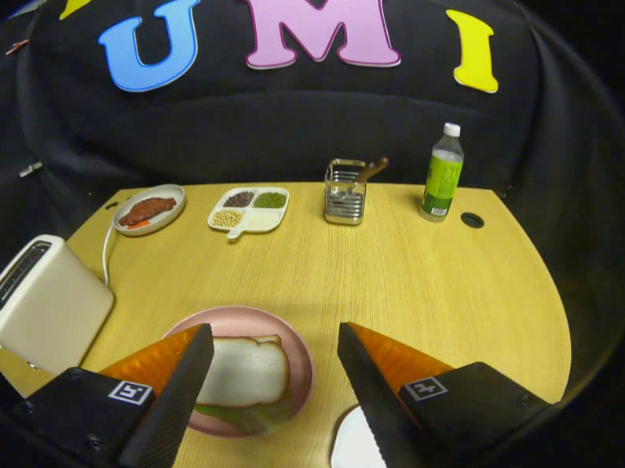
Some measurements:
Comparing the green-labelled bottle seen at [442, 173] and the pink plate seen at [300, 350], the more distant object is the green-labelled bottle.
The range from the camera to the metal utensil holder seen at [345, 193] is 450 millimetres.
Along the optical axis, the spot at pixel [296, 88] is offset behind the spot at pixel [438, 154] by 103 millimetres.
From the viewpoint of this photo, the wooden table seen at [428, 283] is 356 millimetres away.
Seen from the camera, the spot at pixel [129, 78] lies at a depth of 429 millimetres.
The z-distance from the camera to the spot at pixel [184, 310] is 337 millimetres.
